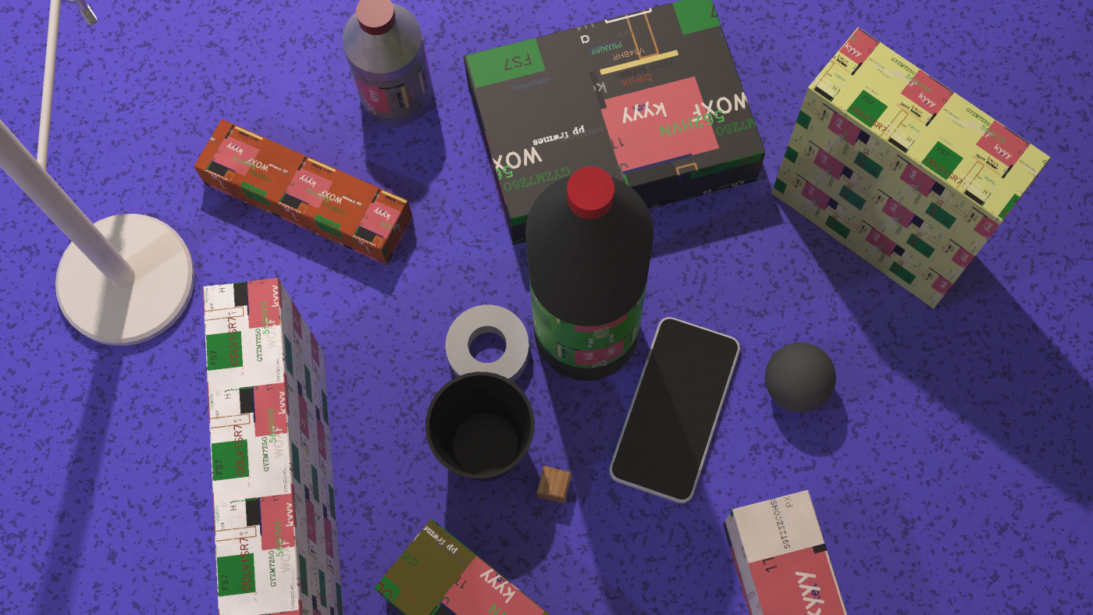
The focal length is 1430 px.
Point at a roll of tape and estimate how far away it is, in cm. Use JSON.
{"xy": [483, 324], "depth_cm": 118.6}
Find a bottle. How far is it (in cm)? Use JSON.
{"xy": [388, 62], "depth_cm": 116.1}
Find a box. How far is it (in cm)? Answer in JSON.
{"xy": [617, 108], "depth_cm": 119.6}
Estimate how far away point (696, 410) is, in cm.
117.2
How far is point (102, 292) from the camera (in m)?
1.206
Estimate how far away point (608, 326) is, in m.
1.050
